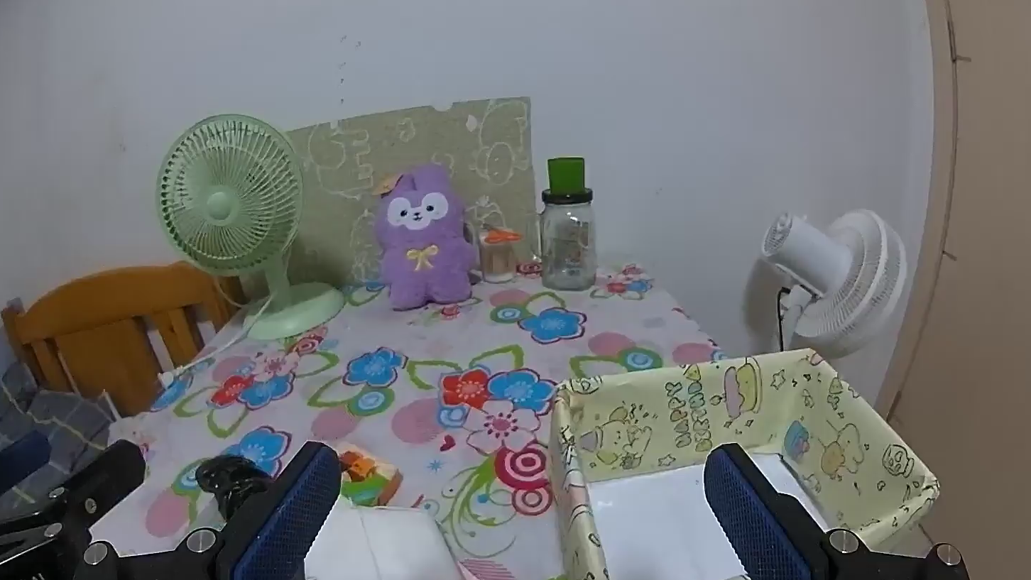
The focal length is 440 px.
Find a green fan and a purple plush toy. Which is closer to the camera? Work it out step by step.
Green fan: pixel (231, 182), depth ≈ 42.4 cm
Purple plush toy: pixel (428, 256), depth ≈ 59.2 cm
Compare the depths: 42.4 < 59.2
Closer to the camera: green fan
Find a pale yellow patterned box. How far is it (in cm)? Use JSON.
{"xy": [787, 404], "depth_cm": 27.7}
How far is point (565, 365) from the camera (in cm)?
45.5
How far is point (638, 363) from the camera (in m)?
0.45
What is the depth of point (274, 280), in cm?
57.9
